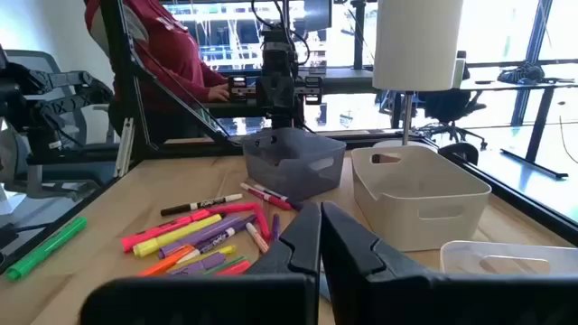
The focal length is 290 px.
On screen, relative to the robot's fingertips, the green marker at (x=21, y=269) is lower.
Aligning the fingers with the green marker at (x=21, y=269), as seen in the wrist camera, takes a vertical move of 7.2 in down.
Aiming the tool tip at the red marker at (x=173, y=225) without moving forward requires 7.3 in left and 7.0 in down.
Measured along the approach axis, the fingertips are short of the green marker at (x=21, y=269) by 7.1 in.
